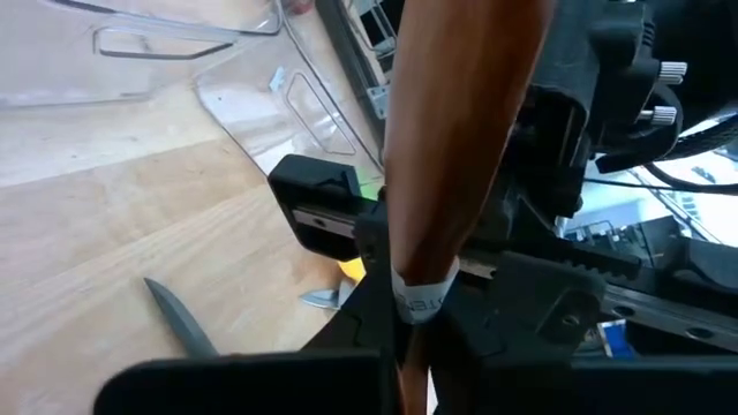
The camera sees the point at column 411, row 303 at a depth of 8 cm.
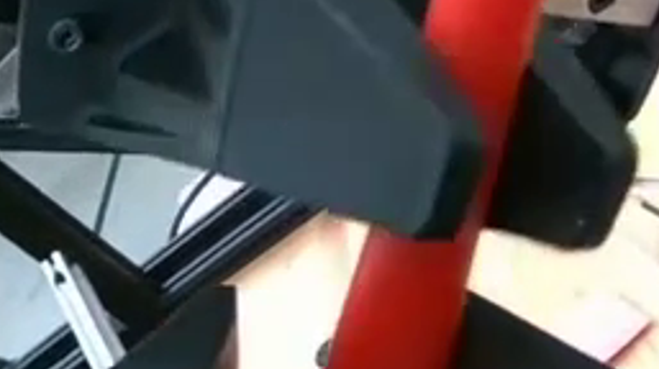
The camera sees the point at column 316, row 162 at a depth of 9 cm.
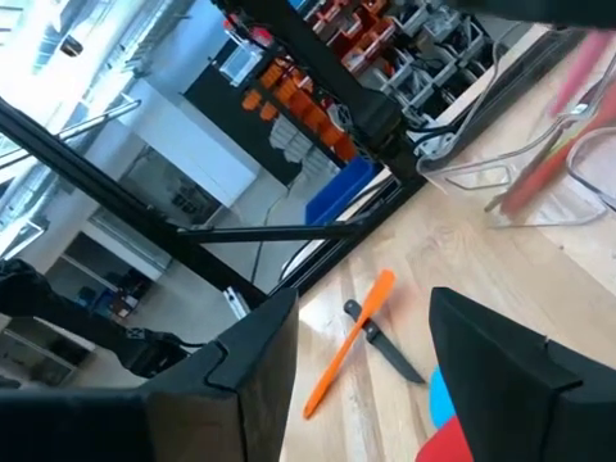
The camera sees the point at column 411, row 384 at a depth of 40 cm.
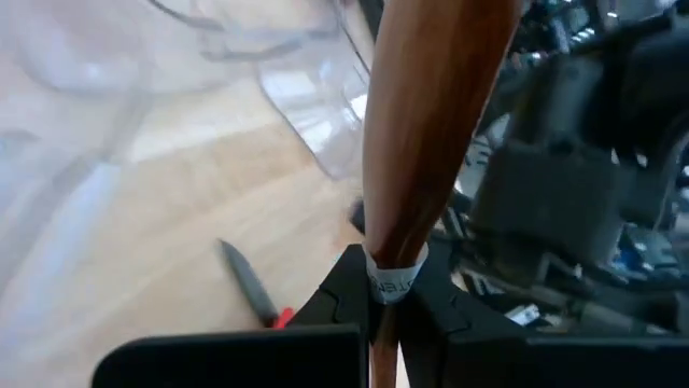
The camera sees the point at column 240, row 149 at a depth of 29 cm.
